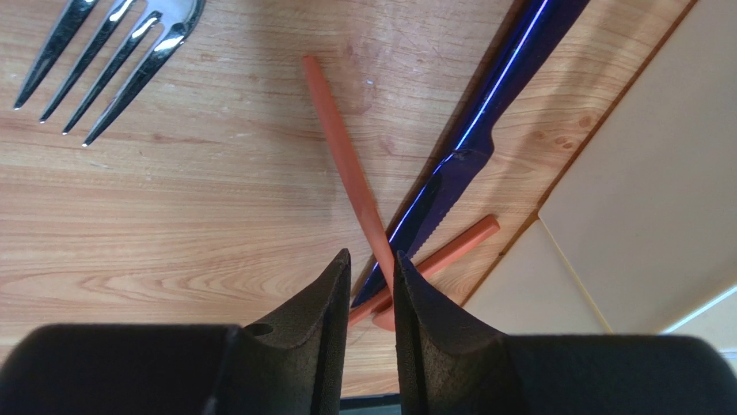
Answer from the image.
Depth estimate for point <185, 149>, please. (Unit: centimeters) Approx. 12.5 cm
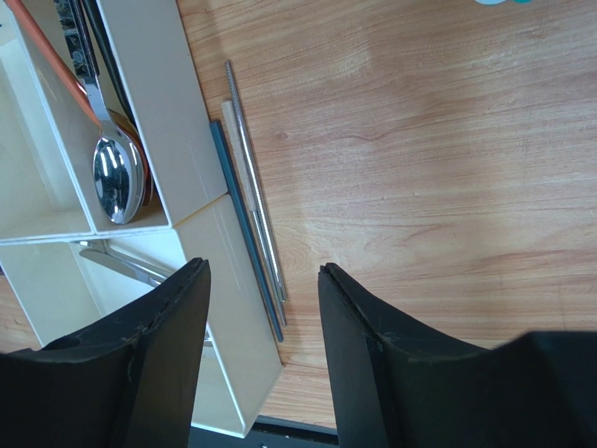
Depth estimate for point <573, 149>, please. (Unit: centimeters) Approx. 21.5 cm
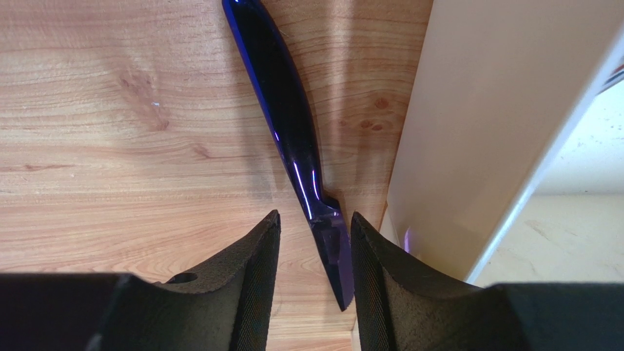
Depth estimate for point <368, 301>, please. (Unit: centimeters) Approx. 9.2 cm
